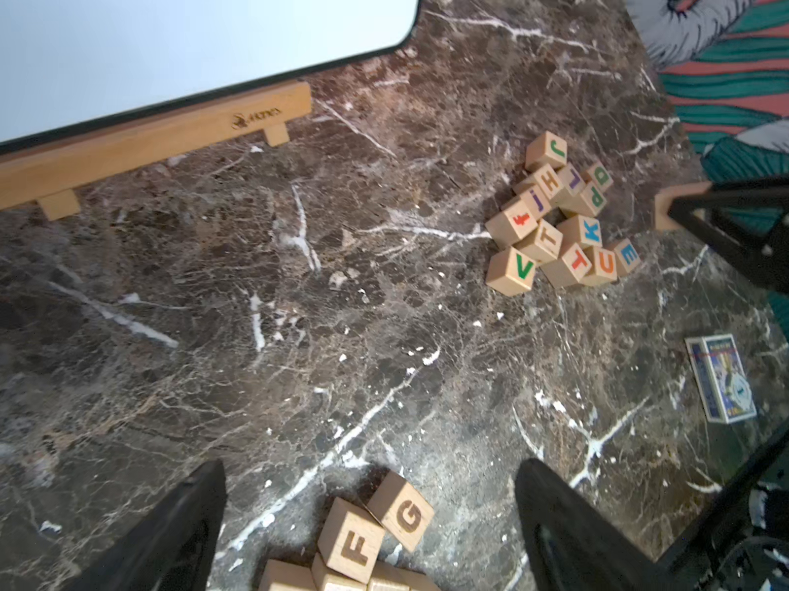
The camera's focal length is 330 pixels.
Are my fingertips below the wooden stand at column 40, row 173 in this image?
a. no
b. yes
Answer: b
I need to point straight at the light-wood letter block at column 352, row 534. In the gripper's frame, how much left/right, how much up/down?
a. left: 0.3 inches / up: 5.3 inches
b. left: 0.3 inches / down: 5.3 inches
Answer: b
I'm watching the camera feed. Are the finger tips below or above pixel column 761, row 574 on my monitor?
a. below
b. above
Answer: b
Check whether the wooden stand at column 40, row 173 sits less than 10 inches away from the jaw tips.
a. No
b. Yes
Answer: b
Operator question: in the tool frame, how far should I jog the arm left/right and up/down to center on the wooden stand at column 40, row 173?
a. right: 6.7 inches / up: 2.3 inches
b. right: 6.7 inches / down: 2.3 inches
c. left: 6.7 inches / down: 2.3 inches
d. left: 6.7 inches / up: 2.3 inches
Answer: d
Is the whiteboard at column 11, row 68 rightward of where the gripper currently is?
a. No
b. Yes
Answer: a
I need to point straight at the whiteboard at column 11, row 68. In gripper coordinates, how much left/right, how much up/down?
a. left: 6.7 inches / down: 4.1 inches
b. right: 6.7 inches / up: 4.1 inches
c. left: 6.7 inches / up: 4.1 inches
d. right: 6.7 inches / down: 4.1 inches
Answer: c
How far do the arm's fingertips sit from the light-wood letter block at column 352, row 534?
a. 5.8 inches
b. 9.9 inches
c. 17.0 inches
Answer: a
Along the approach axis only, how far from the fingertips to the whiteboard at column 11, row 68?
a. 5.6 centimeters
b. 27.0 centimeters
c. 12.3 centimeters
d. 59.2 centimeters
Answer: c
